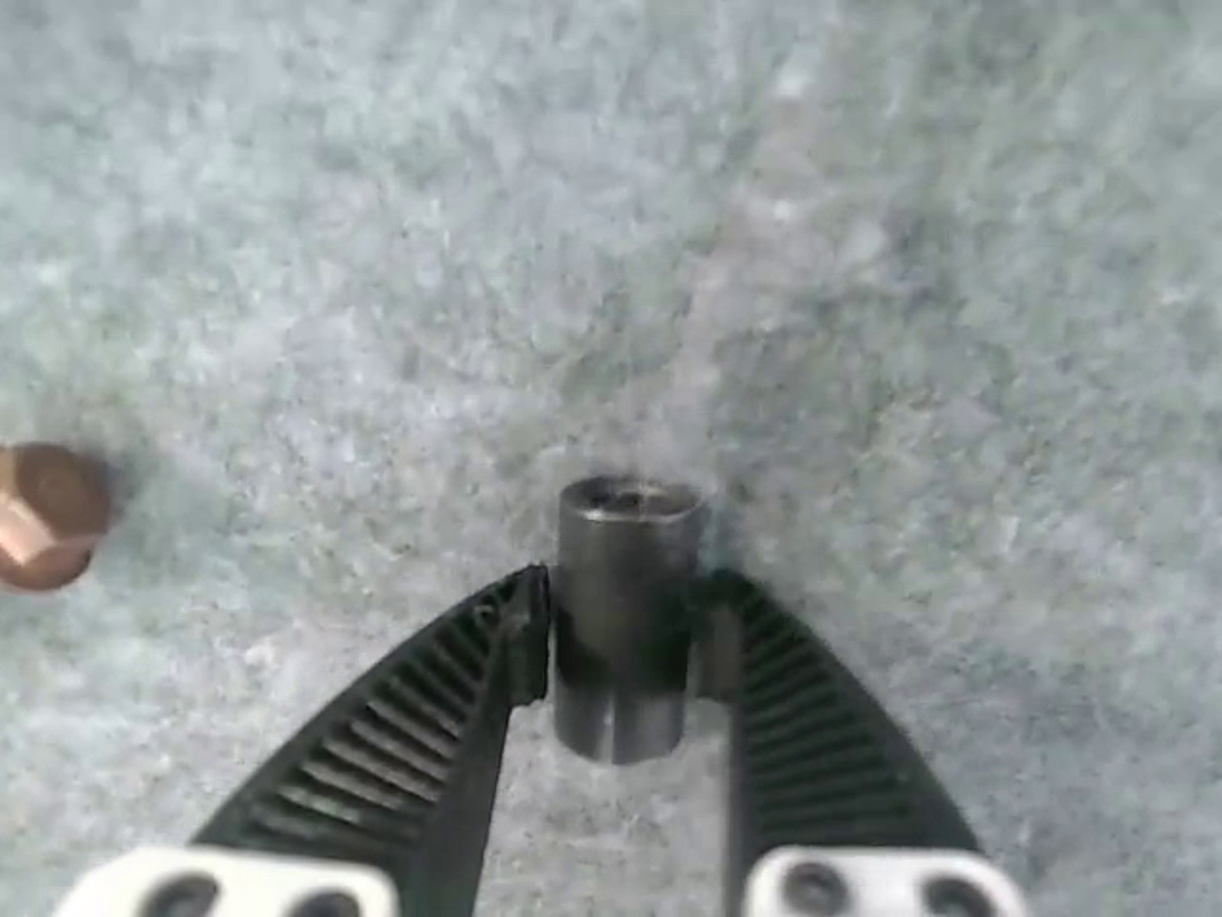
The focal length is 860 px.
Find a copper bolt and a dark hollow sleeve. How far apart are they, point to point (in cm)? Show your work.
Copper bolt: pixel (42, 512), depth ≈ 10.6 cm
Dark hollow sleeve: pixel (627, 658), depth ≈ 11.1 cm
Gap across the image ≈ 7.4 cm
Depth gap = 11.1 - 10.6 = 0.5 cm
Straight-line distance = √(gap across the image² + depth gap²) = √(7.4² + 0.5²) = 7.4 cm
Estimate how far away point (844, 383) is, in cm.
11.6
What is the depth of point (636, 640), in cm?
11.1
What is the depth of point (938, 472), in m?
0.119
